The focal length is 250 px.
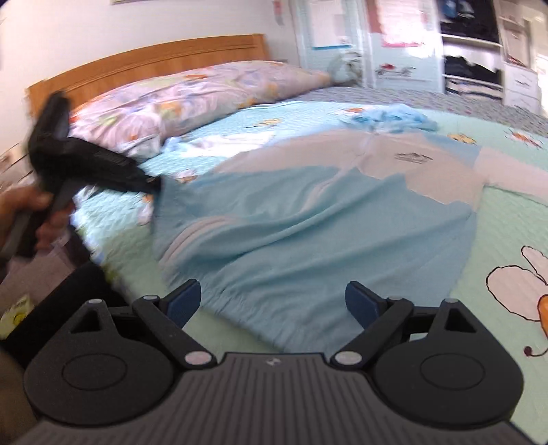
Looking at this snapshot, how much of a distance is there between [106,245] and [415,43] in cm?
260.7

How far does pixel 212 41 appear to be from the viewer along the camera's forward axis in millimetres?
1385

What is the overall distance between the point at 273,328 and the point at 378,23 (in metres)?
2.66

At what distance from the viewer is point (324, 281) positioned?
196mm

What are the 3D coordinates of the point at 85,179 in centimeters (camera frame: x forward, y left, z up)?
(19.3, 18.1, 4.0)

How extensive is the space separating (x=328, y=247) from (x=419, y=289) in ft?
0.30

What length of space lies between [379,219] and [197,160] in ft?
1.48

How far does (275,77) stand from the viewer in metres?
1.22

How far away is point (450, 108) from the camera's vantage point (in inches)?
30.32

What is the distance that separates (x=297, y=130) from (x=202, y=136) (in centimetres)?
32.5

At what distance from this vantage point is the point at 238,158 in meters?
0.49

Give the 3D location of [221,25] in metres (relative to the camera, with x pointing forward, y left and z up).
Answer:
(1.482, 0.404, 1.483)

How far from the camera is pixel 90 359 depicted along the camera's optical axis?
45 millimetres

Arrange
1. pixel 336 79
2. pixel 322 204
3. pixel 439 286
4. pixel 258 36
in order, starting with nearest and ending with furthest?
1. pixel 439 286
2. pixel 322 204
3. pixel 258 36
4. pixel 336 79

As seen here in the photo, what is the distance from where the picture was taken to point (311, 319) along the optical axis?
0.17 meters

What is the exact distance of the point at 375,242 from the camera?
0.22 m

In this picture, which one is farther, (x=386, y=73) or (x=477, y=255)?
(x=386, y=73)

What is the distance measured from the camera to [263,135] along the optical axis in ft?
2.09

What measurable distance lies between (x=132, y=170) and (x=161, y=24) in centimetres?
164.3

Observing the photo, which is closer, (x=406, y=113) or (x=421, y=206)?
(x=421, y=206)

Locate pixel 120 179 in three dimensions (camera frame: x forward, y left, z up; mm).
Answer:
(206, 145, 39)

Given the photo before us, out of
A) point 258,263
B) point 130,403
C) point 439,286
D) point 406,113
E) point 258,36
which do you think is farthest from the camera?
point 258,36

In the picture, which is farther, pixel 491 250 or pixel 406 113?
pixel 406 113
